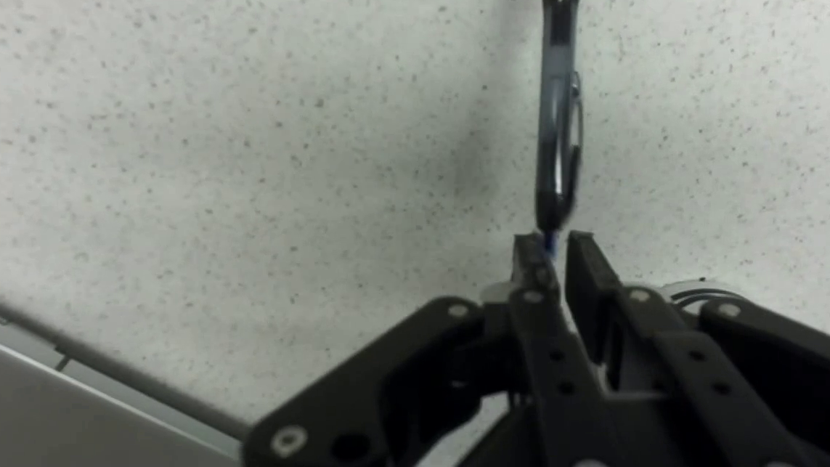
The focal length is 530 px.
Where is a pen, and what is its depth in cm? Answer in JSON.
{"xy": [559, 126], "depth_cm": 16.3}
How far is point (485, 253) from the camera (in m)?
0.225
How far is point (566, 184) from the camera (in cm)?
16.6
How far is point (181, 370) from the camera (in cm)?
23.3
